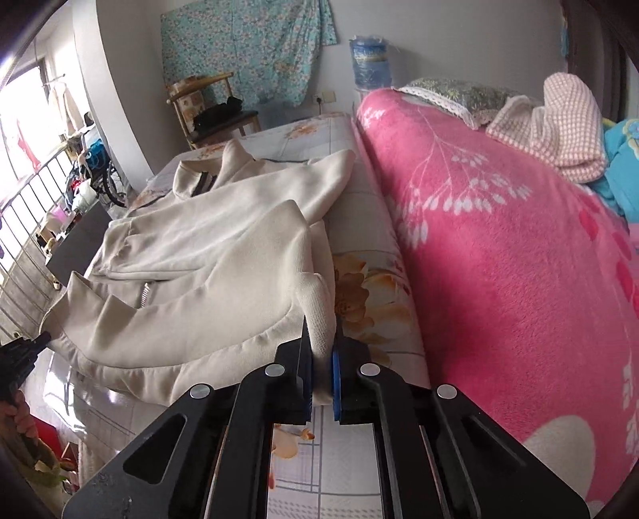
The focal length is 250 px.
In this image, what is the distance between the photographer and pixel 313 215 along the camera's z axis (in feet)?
0.829

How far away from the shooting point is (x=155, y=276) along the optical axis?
0.813 feet

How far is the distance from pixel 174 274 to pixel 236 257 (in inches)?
4.16

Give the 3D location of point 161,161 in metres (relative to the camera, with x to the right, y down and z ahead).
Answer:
(-1.192, -0.732, 1.375)

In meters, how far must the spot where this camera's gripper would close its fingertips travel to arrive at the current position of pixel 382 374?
0.058

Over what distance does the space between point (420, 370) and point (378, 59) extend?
1.714 m

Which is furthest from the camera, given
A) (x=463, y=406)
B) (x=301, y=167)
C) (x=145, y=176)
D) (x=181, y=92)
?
(x=145, y=176)

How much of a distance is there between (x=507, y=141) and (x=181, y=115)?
5.234 feet

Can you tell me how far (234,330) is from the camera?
18.6 centimetres

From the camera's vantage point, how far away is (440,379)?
15.0 centimetres

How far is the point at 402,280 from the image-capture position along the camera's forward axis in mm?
206

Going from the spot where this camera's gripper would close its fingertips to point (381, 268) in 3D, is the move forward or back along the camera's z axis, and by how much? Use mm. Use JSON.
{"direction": "forward", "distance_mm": 78}

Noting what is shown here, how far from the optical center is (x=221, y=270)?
211 millimetres

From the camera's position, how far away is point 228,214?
294 mm

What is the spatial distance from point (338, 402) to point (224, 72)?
2.052 m

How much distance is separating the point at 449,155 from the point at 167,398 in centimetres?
42.3

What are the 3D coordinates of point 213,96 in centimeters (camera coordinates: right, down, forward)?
(-87.0, -127.6, 142.5)

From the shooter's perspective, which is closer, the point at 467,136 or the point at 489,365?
the point at 489,365

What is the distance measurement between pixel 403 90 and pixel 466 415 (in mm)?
701

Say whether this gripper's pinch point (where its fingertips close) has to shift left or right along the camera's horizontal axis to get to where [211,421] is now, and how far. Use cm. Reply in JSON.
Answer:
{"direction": "left", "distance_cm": 3.6}

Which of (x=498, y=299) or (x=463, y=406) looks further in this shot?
(x=498, y=299)

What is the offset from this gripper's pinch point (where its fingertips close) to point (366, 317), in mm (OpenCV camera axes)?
(28, 5, 48)

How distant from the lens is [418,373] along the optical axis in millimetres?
148

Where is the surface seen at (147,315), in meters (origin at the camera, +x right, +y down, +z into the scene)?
(-0.191, 0.058, 0.206)

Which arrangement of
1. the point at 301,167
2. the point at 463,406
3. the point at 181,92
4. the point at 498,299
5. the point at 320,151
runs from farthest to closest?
the point at 181,92 → the point at 320,151 → the point at 301,167 → the point at 498,299 → the point at 463,406

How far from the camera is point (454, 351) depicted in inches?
5.96

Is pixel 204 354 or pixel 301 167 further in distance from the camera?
pixel 301 167
